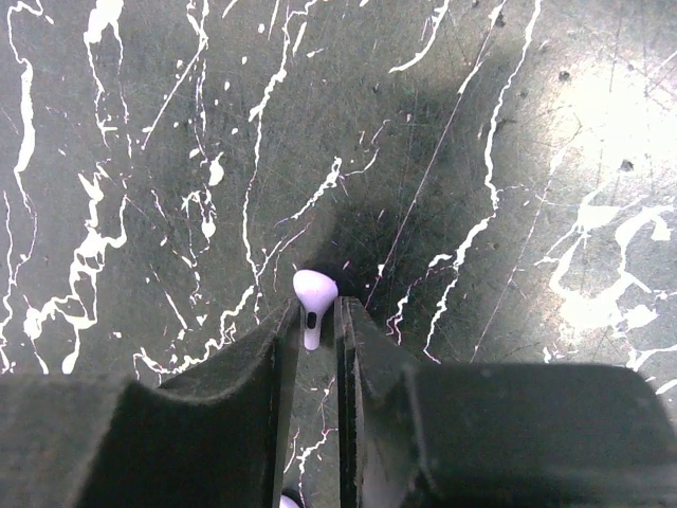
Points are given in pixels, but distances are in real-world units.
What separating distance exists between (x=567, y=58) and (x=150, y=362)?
0.201m

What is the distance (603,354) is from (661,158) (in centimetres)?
6.0

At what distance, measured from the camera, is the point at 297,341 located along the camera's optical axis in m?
0.157

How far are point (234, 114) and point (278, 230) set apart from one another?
0.139 feet

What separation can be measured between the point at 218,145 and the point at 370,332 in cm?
8.9

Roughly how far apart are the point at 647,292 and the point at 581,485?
4.62 inches

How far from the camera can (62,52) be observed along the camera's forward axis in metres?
0.156

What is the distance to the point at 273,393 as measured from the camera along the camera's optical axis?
90 millimetres

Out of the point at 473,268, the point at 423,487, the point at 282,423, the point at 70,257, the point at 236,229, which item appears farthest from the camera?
the point at 70,257

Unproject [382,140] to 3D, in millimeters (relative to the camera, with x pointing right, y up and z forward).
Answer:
(13, 37, 130)

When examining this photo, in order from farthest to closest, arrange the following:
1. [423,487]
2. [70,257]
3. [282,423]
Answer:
[70,257], [282,423], [423,487]

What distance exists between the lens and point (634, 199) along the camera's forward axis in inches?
4.47

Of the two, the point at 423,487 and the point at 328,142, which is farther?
the point at 328,142

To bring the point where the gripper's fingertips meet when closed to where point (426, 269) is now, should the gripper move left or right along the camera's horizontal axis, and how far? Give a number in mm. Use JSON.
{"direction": "right", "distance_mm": 37}

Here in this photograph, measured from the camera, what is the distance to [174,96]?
147 mm

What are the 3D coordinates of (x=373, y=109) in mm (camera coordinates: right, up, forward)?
(11, 46, 128)

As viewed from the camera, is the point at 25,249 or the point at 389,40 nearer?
the point at 389,40

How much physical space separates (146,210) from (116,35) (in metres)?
0.064

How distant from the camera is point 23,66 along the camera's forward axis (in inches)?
6.45

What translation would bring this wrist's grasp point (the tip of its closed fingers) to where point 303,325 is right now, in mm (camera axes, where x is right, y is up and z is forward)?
(-6, -9, 8)

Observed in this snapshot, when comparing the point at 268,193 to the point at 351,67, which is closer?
the point at 351,67

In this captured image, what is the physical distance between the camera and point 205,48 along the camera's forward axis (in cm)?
13.8

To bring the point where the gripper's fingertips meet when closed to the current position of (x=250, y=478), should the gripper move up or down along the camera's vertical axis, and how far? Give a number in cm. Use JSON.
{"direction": "down", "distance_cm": 1.8}

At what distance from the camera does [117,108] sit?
15.6cm

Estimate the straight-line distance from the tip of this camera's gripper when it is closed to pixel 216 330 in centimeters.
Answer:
5.4

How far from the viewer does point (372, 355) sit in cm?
9.0

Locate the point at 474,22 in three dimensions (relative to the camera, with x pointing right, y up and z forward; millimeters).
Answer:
(37, 64, 112)
